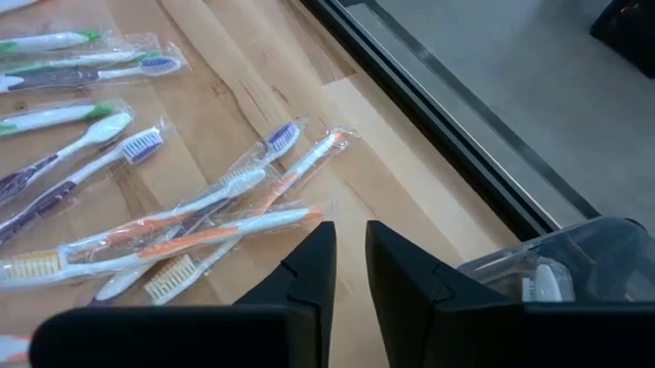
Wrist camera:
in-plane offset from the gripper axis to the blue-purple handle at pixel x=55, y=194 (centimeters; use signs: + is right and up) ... -18.9, -2.8
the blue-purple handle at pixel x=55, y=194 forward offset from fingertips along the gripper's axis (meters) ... 0.105
